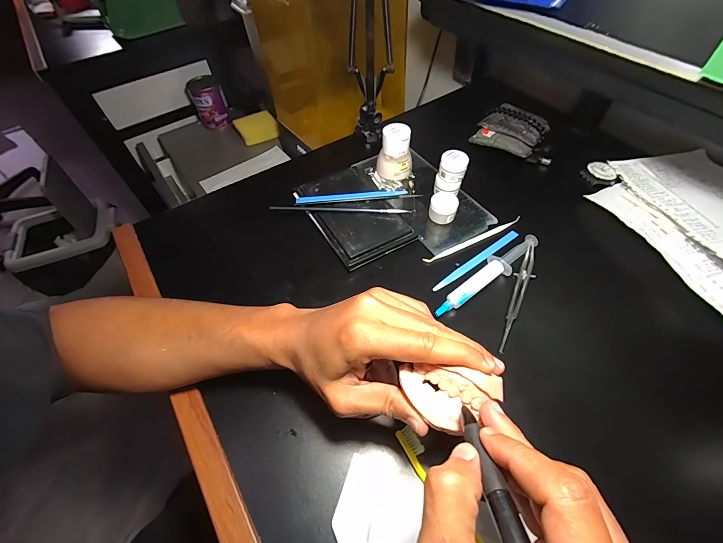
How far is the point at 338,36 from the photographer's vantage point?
0.611 meters

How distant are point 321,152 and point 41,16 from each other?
1.066 m

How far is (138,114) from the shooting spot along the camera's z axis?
0.921 m

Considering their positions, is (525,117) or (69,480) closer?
(525,117)

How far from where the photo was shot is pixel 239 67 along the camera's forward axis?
923mm

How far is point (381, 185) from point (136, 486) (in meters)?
1.139

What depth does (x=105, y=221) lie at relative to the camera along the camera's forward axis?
111.1 centimetres

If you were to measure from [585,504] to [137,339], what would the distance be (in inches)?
12.09

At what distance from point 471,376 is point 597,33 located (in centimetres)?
36.5

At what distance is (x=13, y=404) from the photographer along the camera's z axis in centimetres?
24.2

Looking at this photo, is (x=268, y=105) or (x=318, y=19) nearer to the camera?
(x=318, y=19)

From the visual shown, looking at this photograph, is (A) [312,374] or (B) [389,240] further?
(B) [389,240]

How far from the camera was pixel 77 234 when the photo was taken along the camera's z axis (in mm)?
1104

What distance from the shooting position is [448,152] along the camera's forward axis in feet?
1.355

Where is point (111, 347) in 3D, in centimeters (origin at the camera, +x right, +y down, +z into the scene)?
(-20.4, 6.2, 27.2)

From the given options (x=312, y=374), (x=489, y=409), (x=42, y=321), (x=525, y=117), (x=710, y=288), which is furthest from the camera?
(x=525, y=117)

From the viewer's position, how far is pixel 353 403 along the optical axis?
22.9 centimetres

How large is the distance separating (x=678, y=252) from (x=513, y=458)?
37.4cm

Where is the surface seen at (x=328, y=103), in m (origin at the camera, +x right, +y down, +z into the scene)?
(-0.077, -0.392, 0.778)

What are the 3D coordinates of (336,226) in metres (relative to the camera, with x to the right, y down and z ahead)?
(-0.030, -0.055, 0.407)

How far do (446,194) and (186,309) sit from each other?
30.9cm

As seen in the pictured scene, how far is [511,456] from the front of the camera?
153 mm

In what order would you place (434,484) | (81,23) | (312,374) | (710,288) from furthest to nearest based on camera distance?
1. (81,23)
2. (710,288)
3. (312,374)
4. (434,484)
